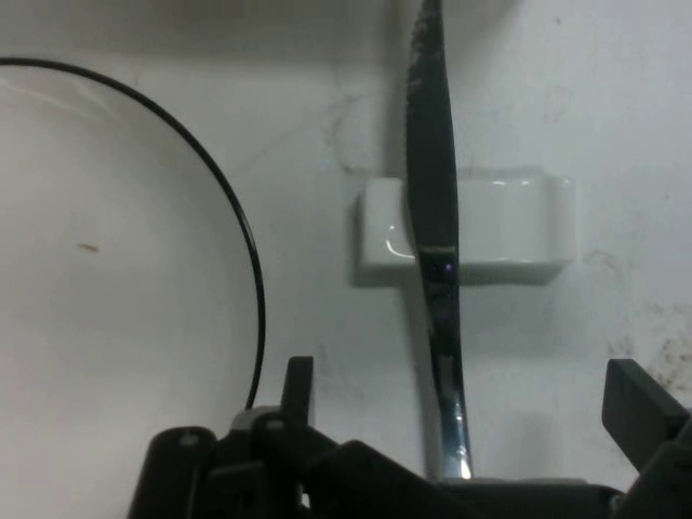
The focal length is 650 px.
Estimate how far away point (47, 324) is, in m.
0.23
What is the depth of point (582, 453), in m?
0.22
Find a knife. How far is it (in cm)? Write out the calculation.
Position in the image: (434, 260)
Edge pixels: (413, 240), (459, 238)
Apparent span = sqrt((459 - 413)**2 + (240 - 238)**2) = 46 px
Physical span ~ 1.5 cm
Depth = focal length * physical span / apparent span = 650 * 1.5 / 46 = 21.2 cm
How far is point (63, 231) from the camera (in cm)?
23.4
